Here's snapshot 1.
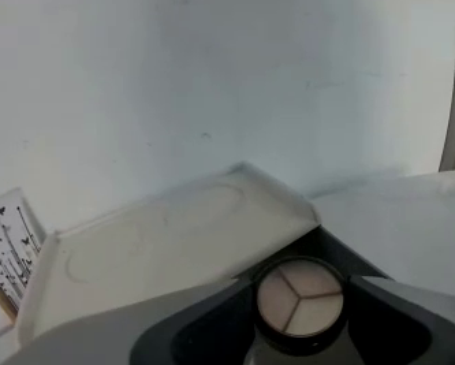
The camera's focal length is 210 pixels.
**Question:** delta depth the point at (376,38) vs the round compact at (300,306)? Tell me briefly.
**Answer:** 18.2 cm behind.

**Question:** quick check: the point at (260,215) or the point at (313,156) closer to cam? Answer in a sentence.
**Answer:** That would be the point at (260,215).

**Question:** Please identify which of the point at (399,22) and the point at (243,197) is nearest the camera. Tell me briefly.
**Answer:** Closer: the point at (243,197)

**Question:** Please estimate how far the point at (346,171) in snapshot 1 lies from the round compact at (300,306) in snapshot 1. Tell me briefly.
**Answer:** Best guess: 33.8 cm.

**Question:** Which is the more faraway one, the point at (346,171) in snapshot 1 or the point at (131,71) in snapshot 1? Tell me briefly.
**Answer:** The point at (346,171) in snapshot 1.

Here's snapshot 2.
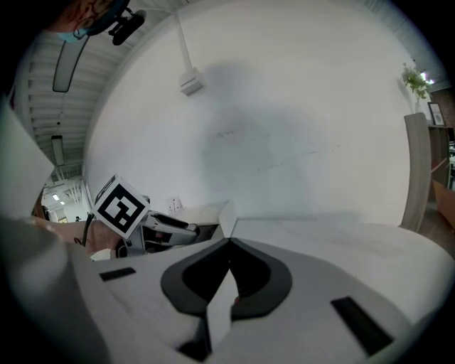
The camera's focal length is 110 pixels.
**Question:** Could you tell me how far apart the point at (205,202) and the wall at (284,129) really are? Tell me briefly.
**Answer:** Just about 39.0 cm.

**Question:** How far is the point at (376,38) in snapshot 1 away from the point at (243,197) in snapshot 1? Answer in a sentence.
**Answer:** It comes to 37.9 cm.

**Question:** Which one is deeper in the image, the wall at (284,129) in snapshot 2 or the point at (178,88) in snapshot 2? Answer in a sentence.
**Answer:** That would be the point at (178,88) in snapshot 2.

